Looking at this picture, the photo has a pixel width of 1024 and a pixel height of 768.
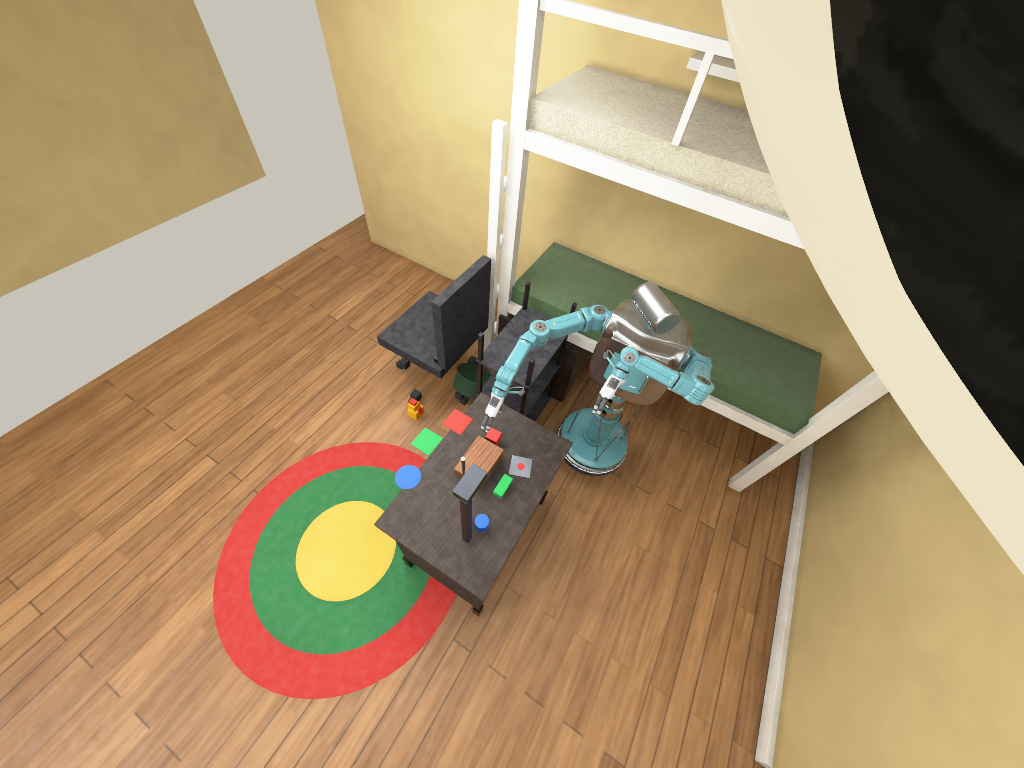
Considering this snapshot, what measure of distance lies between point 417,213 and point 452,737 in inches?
141.38

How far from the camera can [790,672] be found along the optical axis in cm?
203.6

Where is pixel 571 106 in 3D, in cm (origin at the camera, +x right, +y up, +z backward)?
(25.9, 120.9, -172.1)

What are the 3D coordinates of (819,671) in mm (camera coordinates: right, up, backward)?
(1455, -1361, -1869)

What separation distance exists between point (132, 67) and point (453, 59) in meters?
3.012

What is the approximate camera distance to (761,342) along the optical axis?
2478 mm

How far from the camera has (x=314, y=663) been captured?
200.5 centimetres

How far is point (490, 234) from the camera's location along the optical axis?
2254mm

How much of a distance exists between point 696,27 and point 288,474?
128.15 inches

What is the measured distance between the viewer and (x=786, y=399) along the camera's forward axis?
7.292 ft

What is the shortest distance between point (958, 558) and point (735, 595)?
3.596 feet

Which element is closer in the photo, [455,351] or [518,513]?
[518,513]

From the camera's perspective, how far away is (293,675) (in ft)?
6.463

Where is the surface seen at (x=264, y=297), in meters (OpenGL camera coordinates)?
(-2.182, 0.763, -3.482)

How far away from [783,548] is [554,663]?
1.650 m

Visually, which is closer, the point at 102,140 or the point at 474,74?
the point at 474,74

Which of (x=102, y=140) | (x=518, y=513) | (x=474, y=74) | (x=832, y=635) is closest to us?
(x=518, y=513)

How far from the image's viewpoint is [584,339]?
2.534 metres

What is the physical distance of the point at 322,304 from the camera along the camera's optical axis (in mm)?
3490

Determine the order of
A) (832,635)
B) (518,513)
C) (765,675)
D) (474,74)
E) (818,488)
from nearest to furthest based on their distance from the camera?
(518,513) → (832,635) → (765,675) → (474,74) → (818,488)

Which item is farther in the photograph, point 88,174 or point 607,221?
point 88,174

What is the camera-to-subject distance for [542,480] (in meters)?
1.840

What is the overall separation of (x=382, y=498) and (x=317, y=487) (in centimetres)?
42.4
